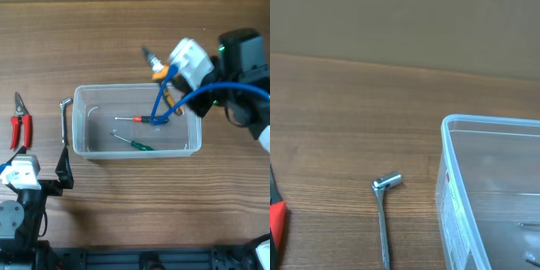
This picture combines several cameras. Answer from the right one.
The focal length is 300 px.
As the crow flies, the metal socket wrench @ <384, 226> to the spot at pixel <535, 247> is 15.3 centimeters.
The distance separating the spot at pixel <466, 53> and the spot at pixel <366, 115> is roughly 27.5 centimeters.
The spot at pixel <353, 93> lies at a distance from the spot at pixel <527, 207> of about 31.5 centimeters.
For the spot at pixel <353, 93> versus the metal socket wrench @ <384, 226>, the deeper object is the spot at pixel <353, 93>.
